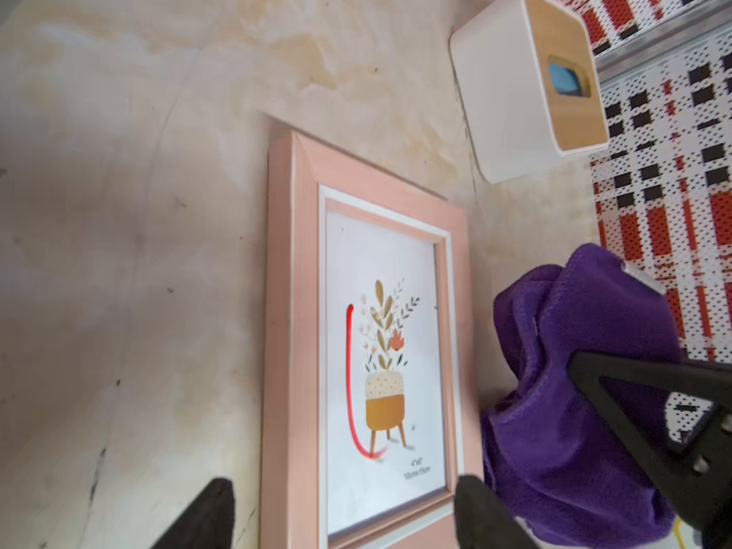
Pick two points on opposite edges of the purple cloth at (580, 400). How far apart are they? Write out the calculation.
Actual size ~ 15.7 cm
Edge pixels: (575, 545), (587, 244)
Size in pixels = sqrt((587 - 575)**2 + (545 - 244)**2) = 301 px
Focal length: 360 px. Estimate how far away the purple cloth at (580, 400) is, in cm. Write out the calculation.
Distance = focal length * actual size / size in pixels = 360 * 15.7 / 301 = 18.8 cm
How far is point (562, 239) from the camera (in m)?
0.43
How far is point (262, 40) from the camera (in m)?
0.17
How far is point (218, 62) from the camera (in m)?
0.16
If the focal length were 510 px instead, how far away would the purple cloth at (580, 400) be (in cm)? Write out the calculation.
Distance = focal length * actual size / size in pixels = 510 * 15.7 / 301 = 26.6 cm
